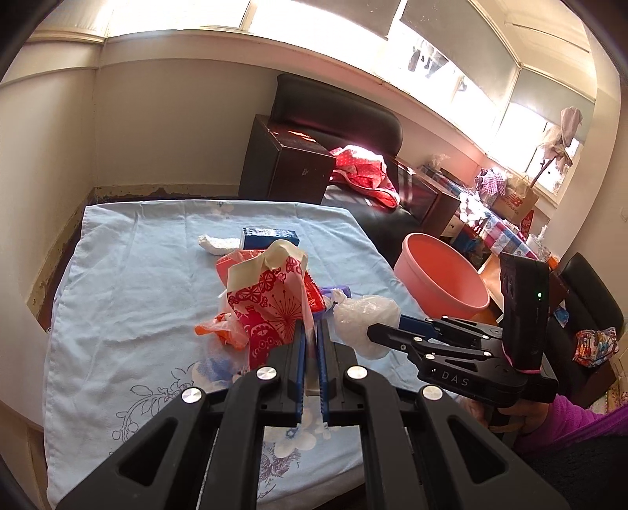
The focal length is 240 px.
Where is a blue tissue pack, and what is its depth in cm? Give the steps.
Location: (256, 238)
Edges: (241, 238), (298, 238)
Apparent span = 298 - 241 = 57 px
Actual span ≈ 7.4 cm
Distance from the camera = focal length · actual span / apparent span = 240 · 7.4 / 57 = 31.2 cm
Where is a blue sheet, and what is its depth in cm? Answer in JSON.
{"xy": [138, 285], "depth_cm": 23.6}
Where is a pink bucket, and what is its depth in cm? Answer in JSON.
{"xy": [461, 287], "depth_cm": 49.4}
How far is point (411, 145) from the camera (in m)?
1.584
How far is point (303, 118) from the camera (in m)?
1.033
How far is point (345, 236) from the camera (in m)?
0.456
